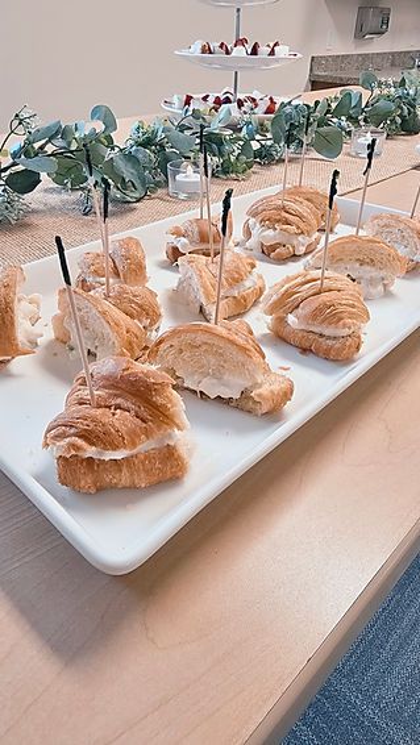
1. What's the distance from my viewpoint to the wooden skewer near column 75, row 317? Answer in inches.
18.6 in.
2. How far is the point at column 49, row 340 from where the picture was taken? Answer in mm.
611 mm.
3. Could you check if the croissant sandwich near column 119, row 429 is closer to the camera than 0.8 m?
Yes.
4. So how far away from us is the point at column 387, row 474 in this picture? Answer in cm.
50.9 cm.
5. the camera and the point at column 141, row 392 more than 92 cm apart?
No.
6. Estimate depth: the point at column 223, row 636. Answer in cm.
42.1 cm.
